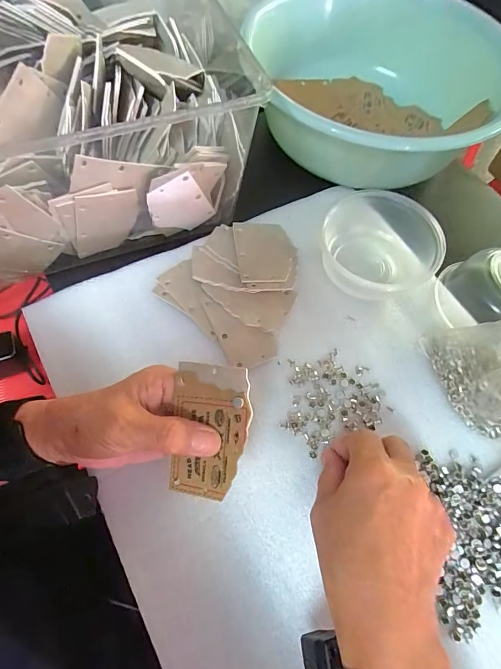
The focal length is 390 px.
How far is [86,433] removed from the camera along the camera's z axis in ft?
0.79

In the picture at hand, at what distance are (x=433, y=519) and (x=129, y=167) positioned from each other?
1.105 ft

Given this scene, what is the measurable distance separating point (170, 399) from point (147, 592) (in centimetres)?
13.7

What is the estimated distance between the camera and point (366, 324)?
14.67 inches

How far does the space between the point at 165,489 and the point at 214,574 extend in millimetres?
71

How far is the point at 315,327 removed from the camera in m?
0.36

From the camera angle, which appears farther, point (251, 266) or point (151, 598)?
point (251, 266)

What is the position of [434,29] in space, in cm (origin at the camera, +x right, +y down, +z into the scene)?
(21.5, -35.5, 48.1)

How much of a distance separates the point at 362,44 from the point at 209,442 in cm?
54.5

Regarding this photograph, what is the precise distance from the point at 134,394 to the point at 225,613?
16.5 cm

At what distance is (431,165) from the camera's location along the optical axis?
1.389 feet

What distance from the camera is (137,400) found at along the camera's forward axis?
0.826 ft

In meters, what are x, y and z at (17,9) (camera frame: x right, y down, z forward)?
(-0.217, -0.301, 0.379)

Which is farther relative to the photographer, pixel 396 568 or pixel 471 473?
pixel 471 473

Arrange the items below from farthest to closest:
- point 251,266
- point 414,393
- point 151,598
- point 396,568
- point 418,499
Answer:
point 251,266 > point 414,393 > point 151,598 > point 418,499 > point 396,568

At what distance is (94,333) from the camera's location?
0.35 metres

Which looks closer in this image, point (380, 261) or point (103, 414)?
point (103, 414)

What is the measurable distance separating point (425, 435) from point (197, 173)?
11.69 inches

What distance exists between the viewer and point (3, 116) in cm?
32.2

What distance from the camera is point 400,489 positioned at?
0.22 meters

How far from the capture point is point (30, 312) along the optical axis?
1.147 ft

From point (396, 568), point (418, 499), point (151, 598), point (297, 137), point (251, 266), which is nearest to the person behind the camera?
point (396, 568)

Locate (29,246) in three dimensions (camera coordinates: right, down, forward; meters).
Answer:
(-0.194, -0.076, 0.342)
